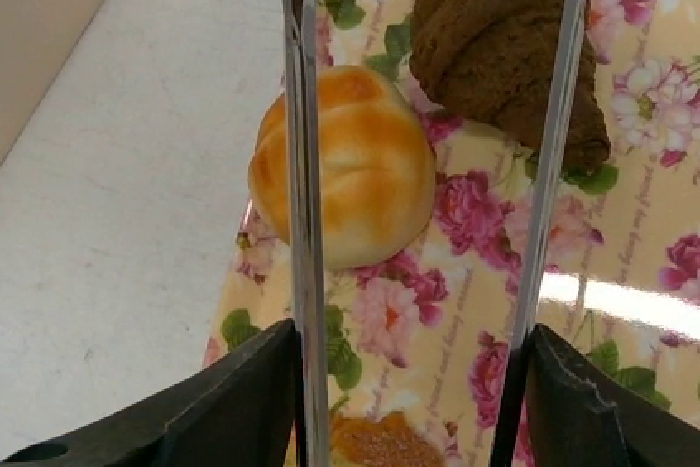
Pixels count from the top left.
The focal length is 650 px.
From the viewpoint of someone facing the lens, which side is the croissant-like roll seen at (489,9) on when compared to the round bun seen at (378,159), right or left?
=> Left
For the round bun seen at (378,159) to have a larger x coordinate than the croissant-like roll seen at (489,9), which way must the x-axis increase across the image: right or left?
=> Left
